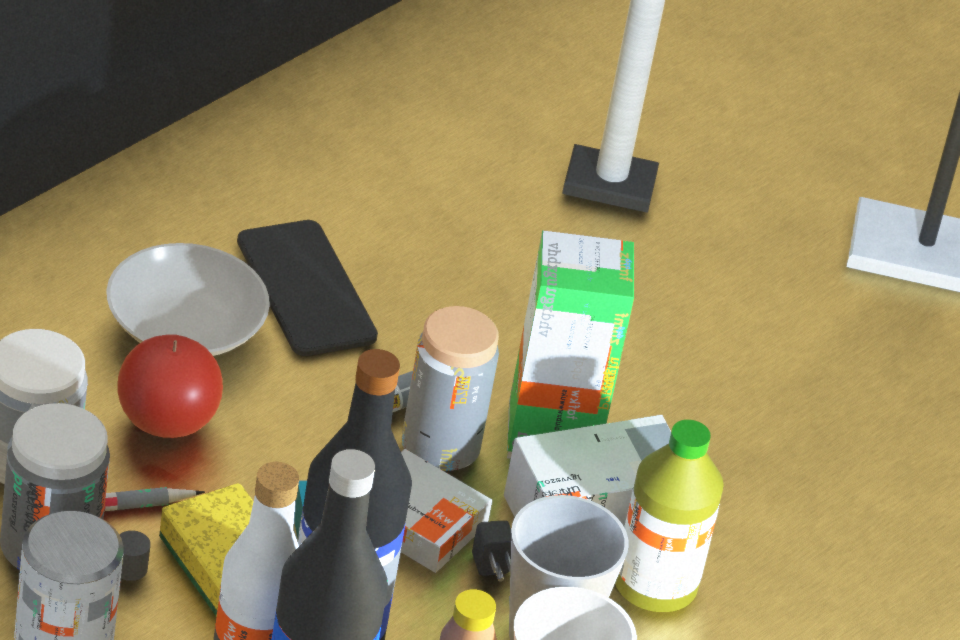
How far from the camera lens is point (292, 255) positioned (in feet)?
11.101

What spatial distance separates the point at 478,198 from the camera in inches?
137.15

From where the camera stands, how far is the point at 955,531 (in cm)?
325.8

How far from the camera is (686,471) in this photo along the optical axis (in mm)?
3066

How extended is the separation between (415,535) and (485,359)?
14.8 cm

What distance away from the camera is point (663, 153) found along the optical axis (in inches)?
140.29

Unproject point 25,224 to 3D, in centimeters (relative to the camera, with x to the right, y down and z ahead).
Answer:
(-38.0, -8.0, 337.9)

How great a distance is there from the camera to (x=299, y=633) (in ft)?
9.367

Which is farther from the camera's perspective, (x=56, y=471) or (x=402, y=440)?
(x=402, y=440)

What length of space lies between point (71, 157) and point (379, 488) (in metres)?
0.786

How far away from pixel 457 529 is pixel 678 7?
76.3 cm

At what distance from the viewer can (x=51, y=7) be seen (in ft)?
11.294

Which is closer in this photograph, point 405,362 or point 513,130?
point 405,362

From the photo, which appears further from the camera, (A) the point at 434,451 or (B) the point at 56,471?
(A) the point at 434,451

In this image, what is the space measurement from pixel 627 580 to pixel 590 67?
65.9 cm

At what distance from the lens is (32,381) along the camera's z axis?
3083 mm

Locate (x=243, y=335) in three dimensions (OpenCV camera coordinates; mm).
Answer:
(-192, 13, 3291)
